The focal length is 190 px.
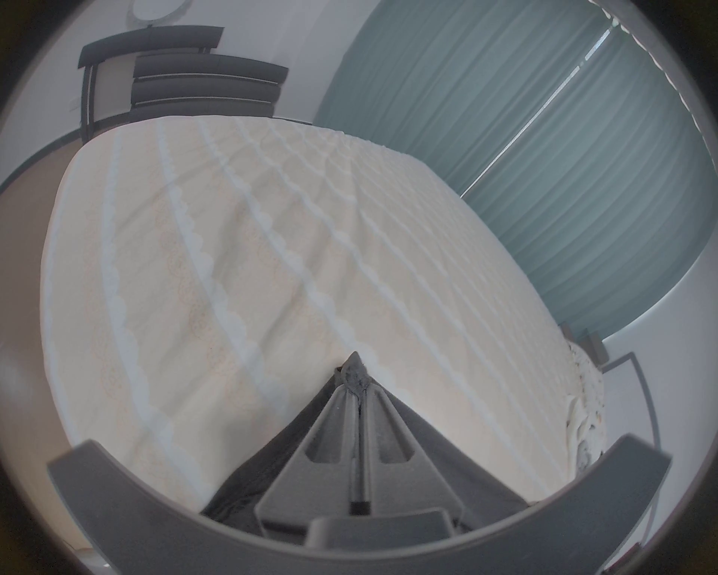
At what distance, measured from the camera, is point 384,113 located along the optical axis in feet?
4.254

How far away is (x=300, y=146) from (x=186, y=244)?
13.37 inches

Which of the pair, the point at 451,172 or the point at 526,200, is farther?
the point at 451,172

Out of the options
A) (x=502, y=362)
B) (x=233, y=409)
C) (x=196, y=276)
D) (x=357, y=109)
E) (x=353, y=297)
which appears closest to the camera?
(x=233, y=409)

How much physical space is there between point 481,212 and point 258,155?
1.476 m

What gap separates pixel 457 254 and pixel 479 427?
35.1cm

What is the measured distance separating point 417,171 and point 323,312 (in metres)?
0.854

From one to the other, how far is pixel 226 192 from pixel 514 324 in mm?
625

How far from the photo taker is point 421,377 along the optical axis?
0.188 meters

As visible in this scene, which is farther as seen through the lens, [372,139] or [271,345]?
[372,139]

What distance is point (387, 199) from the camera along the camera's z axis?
15.19 inches

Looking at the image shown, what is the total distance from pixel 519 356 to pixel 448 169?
55.57 inches

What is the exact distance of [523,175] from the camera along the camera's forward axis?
3.091ft

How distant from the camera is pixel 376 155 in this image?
1.881 feet

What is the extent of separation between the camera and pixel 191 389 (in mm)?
91

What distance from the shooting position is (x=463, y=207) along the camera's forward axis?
842 millimetres

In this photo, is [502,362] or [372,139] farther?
[372,139]

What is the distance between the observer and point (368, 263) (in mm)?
239

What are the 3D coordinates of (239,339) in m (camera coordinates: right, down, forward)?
(-0.085, 0.037, 0.125)

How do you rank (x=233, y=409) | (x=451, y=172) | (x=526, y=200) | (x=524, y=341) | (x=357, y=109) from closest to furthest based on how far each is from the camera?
(x=233, y=409) → (x=524, y=341) → (x=526, y=200) → (x=451, y=172) → (x=357, y=109)

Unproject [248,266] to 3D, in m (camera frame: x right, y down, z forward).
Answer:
(-0.097, -0.019, 0.157)

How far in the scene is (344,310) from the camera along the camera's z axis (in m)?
0.185

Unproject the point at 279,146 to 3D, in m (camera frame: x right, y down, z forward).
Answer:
(-0.153, -0.274, 0.309)
